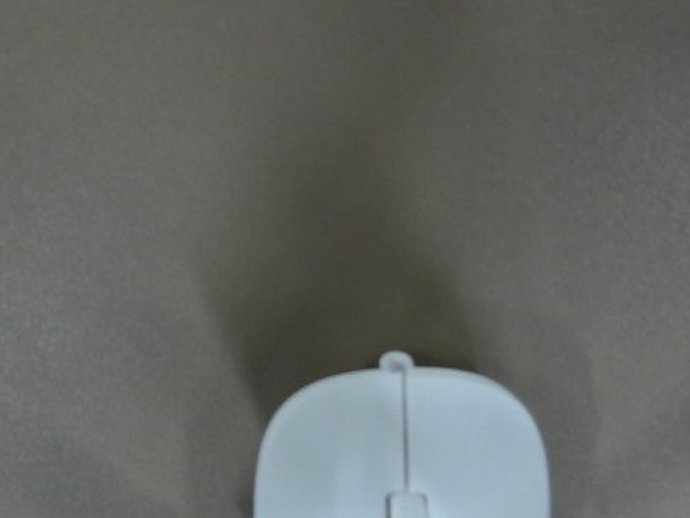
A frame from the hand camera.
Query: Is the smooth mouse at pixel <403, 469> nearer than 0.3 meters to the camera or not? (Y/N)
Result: Y
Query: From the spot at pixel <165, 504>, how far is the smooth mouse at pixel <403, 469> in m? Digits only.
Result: 0.060
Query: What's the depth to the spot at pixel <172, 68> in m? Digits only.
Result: 0.102
